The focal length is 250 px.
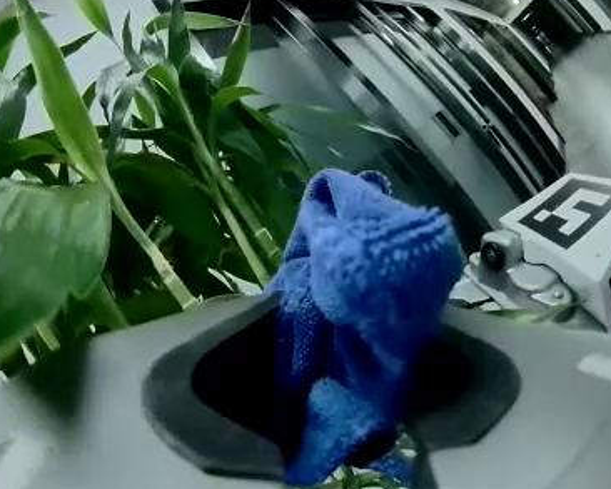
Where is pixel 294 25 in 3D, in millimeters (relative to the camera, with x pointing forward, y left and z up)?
(1029, 81, 1172)

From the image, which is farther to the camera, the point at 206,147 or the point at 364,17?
the point at 364,17

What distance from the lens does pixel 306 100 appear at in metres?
1.002

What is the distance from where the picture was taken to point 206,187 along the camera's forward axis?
0.246 meters

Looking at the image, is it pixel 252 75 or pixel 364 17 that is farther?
pixel 364 17

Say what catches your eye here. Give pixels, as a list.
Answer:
- cloth (351, 302)

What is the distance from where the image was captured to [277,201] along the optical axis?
27.9 cm

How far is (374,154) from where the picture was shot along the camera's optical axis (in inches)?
42.01

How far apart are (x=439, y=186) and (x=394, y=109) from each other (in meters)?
0.441

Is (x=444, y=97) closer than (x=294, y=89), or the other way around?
(x=294, y=89)

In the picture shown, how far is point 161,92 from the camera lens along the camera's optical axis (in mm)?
216

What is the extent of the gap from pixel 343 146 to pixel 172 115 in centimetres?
88.6

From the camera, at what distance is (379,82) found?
1238 millimetres

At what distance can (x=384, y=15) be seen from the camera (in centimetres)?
140.8

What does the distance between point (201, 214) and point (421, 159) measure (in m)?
1.124

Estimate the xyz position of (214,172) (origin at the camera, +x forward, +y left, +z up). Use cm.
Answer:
(24.1, 9.3, 6.9)

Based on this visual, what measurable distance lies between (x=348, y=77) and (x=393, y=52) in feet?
2.654

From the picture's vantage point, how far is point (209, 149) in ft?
0.788
